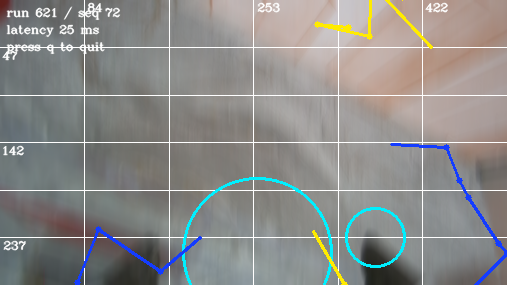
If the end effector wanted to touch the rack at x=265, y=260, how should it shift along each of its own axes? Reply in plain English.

It needs 0.3 centimetres right, 11.2 centimetres down and 7.2 centimetres forward.

